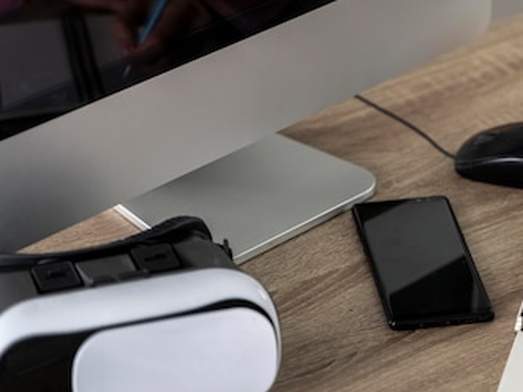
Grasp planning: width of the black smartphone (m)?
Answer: 0.07 metres
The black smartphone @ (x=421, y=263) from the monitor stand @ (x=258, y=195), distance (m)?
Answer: 0.15 metres
